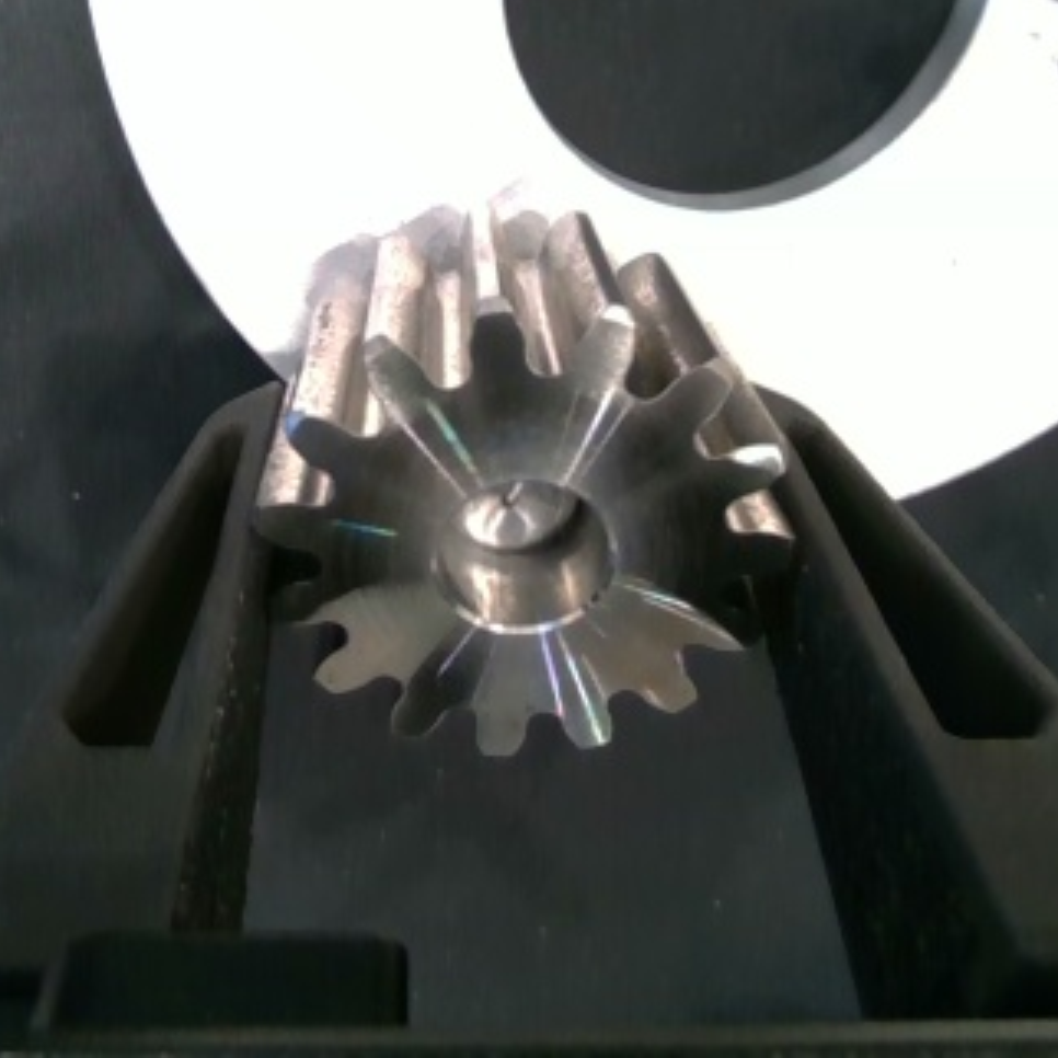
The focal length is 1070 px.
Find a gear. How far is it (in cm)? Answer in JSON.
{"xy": [527, 461], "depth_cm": 9.7}
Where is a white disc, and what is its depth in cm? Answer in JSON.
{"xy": [941, 297], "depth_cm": 12.5}
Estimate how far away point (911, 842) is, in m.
0.076
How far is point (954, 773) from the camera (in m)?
0.073
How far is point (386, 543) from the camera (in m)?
0.101
